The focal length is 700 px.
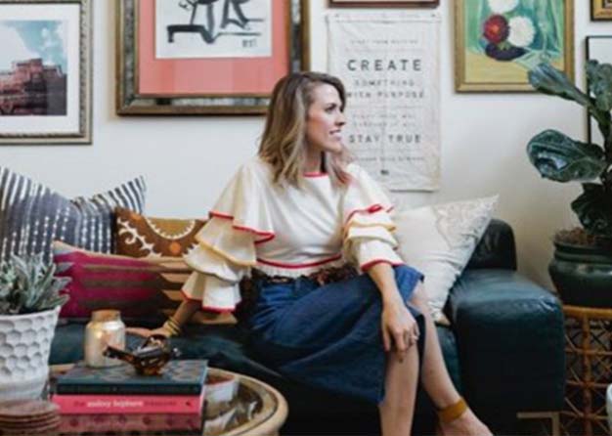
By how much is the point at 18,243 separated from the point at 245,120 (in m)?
0.93

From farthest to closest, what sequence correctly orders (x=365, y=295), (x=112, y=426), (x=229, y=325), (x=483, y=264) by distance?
(x=483, y=264) → (x=229, y=325) → (x=365, y=295) → (x=112, y=426)

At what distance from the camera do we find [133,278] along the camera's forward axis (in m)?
2.04

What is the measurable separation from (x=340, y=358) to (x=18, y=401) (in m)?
0.75

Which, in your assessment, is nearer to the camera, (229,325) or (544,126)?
(229,325)

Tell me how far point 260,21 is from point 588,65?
3.80 feet

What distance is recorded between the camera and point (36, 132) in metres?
2.63

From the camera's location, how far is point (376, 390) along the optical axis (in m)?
1.60

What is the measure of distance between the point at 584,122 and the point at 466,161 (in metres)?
0.46

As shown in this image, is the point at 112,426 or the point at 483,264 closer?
the point at 112,426

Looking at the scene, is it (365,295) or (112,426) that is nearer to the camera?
(112,426)

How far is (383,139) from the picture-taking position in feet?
8.61

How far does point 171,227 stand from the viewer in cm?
226

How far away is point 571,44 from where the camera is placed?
261 cm

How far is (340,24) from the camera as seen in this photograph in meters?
2.62

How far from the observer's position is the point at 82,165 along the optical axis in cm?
264

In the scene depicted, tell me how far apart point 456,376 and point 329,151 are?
2.25 ft

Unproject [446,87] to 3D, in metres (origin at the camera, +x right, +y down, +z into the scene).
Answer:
(0.53, -0.49, 2.63)

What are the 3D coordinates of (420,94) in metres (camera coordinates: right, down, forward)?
(0.43, -0.46, 2.62)

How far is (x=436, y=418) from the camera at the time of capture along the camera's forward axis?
6.05ft

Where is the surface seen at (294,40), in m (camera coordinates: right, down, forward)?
(-0.04, -0.66, 2.62)

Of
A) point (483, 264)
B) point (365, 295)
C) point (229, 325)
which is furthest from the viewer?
point (483, 264)

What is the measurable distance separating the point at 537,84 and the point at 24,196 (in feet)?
5.41
